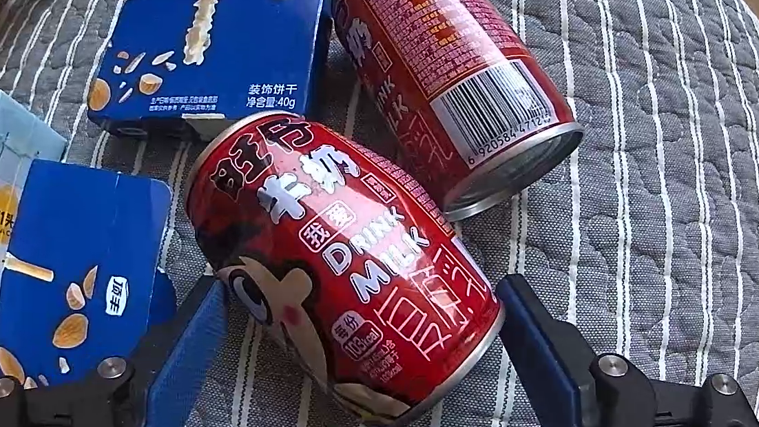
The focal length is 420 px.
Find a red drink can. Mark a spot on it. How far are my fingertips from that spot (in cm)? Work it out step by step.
Where the fingertips would meet: at (365, 286), depth ~ 12.9 cm
Red drink can: at (319, 234), depth ~ 9.3 cm
Ahead = object depth - fingertip depth = 9.3 - 12.9 = -3.6 cm
Right of the fingertips ~ -1.0 cm
Down from the fingertips ~ -2.2 cm
Distance = sqrt(ahead**2 + right**2 + down**2) = sqrt((-3.6)**2 + (-1.0)**2 + (-2.2)**2) = 4.3 cm
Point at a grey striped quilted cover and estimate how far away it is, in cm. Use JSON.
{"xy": [683, 237], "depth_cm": 13.0}
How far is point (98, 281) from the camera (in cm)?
12.1
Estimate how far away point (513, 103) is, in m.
0.101
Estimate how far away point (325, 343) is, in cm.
9.1
